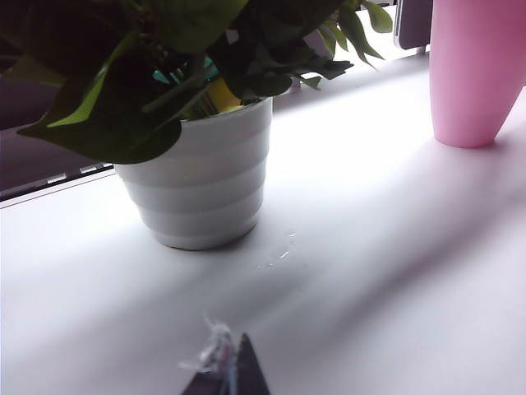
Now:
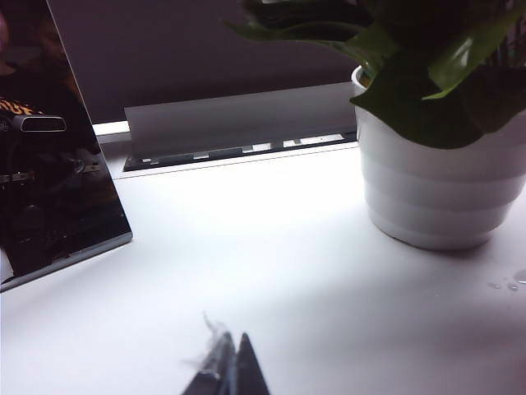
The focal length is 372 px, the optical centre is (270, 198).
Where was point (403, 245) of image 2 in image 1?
[180, 252]
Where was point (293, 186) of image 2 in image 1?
[74, 219]
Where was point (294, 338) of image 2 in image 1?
[62, 381]
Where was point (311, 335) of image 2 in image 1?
[80, 372]
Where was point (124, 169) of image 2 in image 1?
out of view
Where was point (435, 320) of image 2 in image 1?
[203, 314]
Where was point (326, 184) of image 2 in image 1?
[111, 209]
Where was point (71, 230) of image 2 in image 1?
out of view
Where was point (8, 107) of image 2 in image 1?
out of view
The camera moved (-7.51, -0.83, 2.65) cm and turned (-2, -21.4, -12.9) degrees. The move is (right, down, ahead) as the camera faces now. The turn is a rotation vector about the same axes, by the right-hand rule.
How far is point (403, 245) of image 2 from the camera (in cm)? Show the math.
Same point in image 1: (180, 252)
Lens distortion: small
Without the rotation = (180, 252) rotated by (2, 21.4, 12.9) degrees = (312, 232)
Shift in x = 312 - 403 = -91 px
Pixels from centre = 312 - 270 = 42 px
Depth = (focal length * move right - pixels from centre * move ahead) / shift = (372 * (-7.51) - 42 * 2.65) / (-91) = (-2793.72 - 111.3) / (-91) = -2905.02 / (-91) = 31.9 cm
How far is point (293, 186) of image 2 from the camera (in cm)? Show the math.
Same point in image 1: (74, 219)
Lens distortion: small
Without the rotation = (74, 219) rotated by (2, 21.4, 12.9) degrees = (229, 180)
Shift in x = 229 - 293 = -64 px
Pixels from centre = 229 - 270 = -41 px
Depth = (focal length * move right - pixels from centre * move ahead) / shift = (372 * (-7.51) - (-41) * 2.65) / (-64) = (-2793.72 - (-108.65)) / (-64) = -2685.07 / (-64) = 42.0 cm
